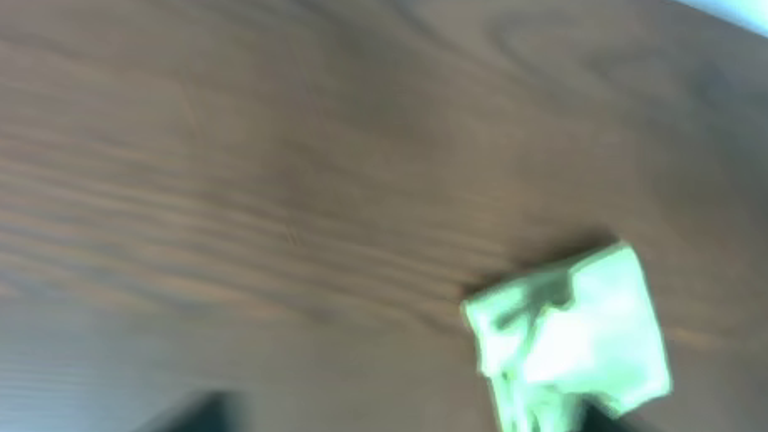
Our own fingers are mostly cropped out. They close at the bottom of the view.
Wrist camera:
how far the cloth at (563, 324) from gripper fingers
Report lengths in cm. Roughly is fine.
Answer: 34
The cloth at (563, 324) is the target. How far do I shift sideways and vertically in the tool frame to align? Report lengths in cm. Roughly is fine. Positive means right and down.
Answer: 13, 17
